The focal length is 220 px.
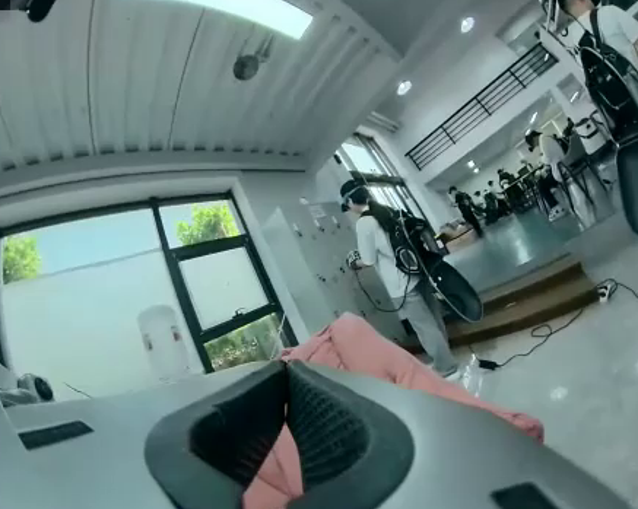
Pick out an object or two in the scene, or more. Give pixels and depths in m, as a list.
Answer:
- seat (391, 365): 0.671 m

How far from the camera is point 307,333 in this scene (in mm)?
2230

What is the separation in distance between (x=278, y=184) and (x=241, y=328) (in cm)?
193.0

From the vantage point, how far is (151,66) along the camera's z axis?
3.552ft

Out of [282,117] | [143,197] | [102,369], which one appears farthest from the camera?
[282,117]

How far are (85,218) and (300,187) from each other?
274.5 cm

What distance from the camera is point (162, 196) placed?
2.09 m

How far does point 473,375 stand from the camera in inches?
54.00

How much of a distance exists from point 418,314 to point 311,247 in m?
1.09

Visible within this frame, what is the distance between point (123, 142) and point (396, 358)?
2674 mm

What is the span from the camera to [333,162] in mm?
4115

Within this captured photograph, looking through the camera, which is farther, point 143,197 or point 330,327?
point 143,197

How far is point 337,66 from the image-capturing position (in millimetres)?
2032

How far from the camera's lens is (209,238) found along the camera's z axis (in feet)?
7.61

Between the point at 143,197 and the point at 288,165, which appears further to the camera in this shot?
the point at 288,165

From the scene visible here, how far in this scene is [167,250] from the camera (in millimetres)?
1938

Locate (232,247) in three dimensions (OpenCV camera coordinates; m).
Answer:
(-0.998, -0.085, 2.437)

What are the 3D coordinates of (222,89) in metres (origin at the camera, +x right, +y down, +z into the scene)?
(-0.857, -1.566, 1.659)
